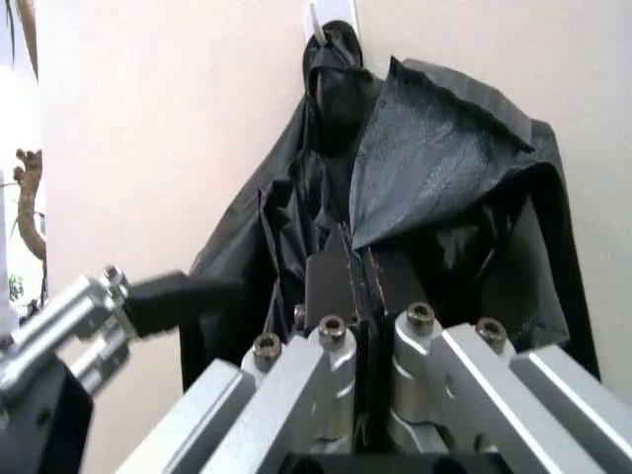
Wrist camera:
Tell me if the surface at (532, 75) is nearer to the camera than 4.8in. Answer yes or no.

No

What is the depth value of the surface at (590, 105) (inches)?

Approx. 8.3in

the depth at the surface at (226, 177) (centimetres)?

Approx. 35.9cm

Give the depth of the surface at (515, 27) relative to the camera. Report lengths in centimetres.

Approx. 23.2cm

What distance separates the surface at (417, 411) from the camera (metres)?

Approx. 0.088m

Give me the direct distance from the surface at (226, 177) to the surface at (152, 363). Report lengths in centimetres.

Approx. 21.6cm

